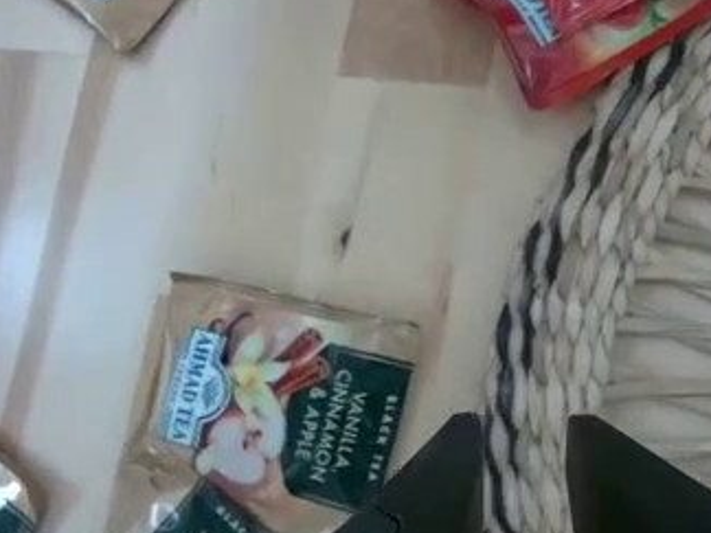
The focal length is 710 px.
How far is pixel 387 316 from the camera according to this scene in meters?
0.198

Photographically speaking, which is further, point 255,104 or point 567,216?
point 255,104

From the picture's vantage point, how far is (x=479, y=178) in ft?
0.652

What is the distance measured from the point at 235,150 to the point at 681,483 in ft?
0.583

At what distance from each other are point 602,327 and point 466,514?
11.6 centimetres

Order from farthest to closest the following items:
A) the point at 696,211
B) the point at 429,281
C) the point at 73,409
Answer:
the point at 73,409, the point at 429,281, the point at 696,211

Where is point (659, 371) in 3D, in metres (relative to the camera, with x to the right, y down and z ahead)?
(0.076, 0.026, 0.169)

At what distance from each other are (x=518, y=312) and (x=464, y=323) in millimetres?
16

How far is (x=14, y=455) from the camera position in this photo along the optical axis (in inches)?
8.91

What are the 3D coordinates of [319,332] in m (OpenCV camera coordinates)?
(-0.009, 0.018, 0.200)

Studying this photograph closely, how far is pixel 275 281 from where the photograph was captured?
0.695ft

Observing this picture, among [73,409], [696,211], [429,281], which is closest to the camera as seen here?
[696,211]

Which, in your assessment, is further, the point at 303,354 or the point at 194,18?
the point at 194,18

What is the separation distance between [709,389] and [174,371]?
14.5cm

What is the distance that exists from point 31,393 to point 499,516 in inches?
5.79

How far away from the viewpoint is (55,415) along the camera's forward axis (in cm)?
22.5

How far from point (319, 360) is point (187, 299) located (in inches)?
1.78

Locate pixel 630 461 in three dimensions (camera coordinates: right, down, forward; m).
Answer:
(0.033, 0.024, 0.081)

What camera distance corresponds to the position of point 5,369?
234 mm

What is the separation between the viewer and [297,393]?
197 millimetres

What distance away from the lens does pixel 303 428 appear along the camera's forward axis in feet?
0.637

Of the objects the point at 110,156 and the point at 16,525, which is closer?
the point at 16,525

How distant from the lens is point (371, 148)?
0.211 metres
